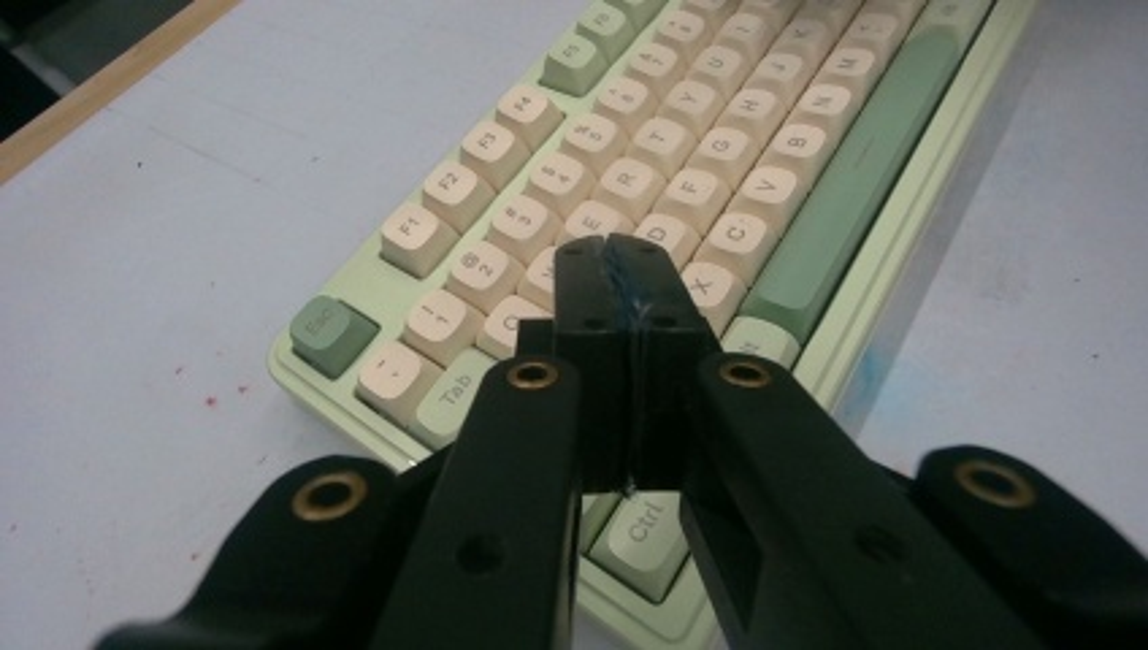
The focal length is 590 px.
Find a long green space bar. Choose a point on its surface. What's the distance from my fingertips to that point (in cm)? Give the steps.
Where the fingertips would meet: pixel (600, 299), depth ≈ 10.8 cm
Long green space bar: pixel (800, 277), depth ≈ 14.9 cm
Ahead = object depth − fingertip depth = 14.9 − 10.8 = 4.1 cm
Right of the fingertips ≈ 5.3 cm
Down from the fingertips ≈ -0.8 cm
Total distance = √(ahead² + right² + down²) = √(4.1² + 5.3² + (-0.8)²) = 6.7 cm
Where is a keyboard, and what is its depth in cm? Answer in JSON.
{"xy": [732, 128], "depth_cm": 17.8}
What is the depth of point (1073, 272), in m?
0.163
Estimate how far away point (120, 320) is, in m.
0.236
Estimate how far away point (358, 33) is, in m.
0.317
